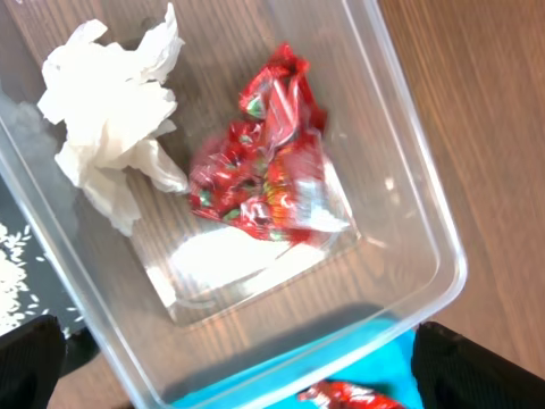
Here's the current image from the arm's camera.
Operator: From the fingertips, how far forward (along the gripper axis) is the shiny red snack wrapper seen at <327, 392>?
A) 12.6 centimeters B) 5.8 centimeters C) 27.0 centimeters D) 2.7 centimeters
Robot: A) 12.6 centimeters
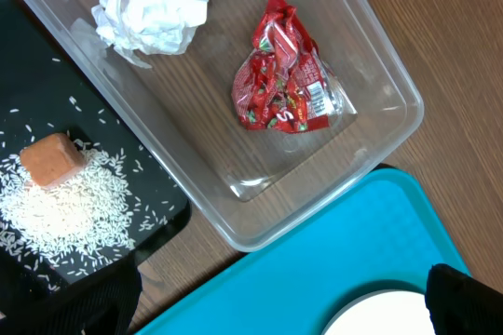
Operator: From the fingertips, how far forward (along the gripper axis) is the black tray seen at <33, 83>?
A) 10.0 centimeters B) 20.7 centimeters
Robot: B) 20.7 centimeters
